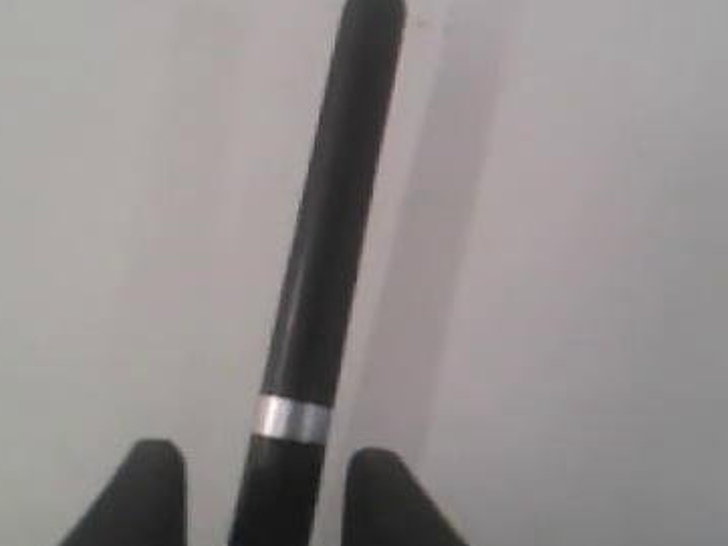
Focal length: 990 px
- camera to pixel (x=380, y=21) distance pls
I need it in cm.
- 13.5cm.
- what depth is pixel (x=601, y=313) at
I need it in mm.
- 161mm.
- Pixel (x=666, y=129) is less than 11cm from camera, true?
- No.
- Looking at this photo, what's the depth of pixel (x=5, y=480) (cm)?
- 14.7cm.
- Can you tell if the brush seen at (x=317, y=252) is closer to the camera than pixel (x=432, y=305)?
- Yes.
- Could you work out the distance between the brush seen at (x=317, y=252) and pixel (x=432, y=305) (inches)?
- 1.5in.
